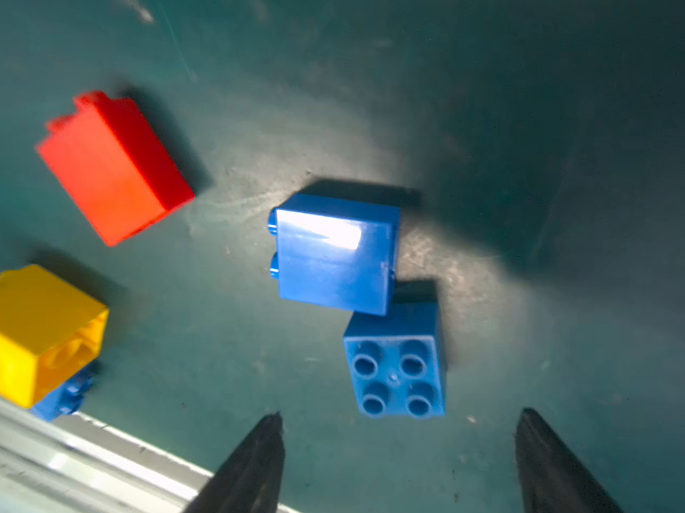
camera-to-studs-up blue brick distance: 5 in
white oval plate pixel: not in the image
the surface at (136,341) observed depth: 7 in
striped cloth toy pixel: not in the image
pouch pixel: not in view
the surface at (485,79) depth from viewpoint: 4 in
